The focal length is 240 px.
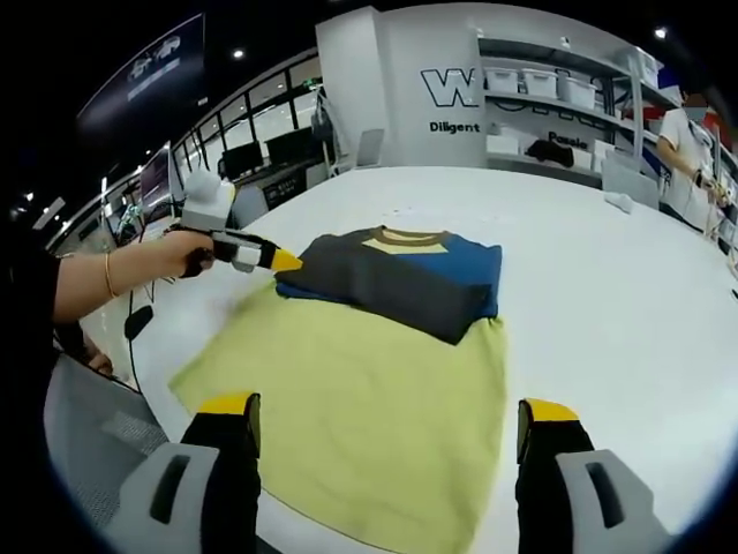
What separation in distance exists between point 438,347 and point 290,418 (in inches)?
6.15

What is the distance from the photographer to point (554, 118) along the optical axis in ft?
5.053

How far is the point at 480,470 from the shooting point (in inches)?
5.08

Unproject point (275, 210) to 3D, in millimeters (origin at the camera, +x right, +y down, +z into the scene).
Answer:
(-363, -264, 741)

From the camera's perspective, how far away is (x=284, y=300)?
325mm

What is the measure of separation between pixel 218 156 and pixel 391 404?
18.607ft

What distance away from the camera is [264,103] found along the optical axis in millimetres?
2824

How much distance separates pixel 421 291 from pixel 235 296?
301 millimetres

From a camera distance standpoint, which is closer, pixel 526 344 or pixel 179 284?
pixel 526 344

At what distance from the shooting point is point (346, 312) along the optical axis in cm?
28.9

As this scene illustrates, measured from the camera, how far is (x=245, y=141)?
3.341 m

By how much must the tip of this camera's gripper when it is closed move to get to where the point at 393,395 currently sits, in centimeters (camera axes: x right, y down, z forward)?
(-0.1, 3.7, 6.8)

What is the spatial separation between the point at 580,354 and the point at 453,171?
0.875 metres

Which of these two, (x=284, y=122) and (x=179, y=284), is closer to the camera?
(x=179, y=284)

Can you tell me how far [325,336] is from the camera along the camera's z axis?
262mm

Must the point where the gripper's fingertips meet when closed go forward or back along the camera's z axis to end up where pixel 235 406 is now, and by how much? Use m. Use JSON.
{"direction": "back", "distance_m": 0.045}

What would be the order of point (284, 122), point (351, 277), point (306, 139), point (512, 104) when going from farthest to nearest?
1. point (284, 122)
2. point (306, 139)
3. point (512, 104)
4. point (351, 277)

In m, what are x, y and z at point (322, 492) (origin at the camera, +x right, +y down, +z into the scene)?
(-0.044, 0.152, 0.130)

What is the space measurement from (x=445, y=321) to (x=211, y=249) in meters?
0.294

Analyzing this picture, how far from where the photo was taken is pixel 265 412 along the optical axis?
0.190 meters

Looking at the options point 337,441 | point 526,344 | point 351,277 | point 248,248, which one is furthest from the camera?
point 351,277

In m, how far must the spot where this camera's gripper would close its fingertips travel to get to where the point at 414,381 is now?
0.083

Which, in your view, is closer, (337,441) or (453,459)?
(453,459)

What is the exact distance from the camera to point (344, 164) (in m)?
2.364

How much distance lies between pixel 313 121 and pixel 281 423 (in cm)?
277.1

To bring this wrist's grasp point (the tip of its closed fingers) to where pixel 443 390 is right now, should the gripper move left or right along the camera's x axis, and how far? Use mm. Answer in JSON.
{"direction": "right", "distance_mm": 42}

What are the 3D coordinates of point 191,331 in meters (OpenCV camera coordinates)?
(-0.303, 0.069, 0.297)
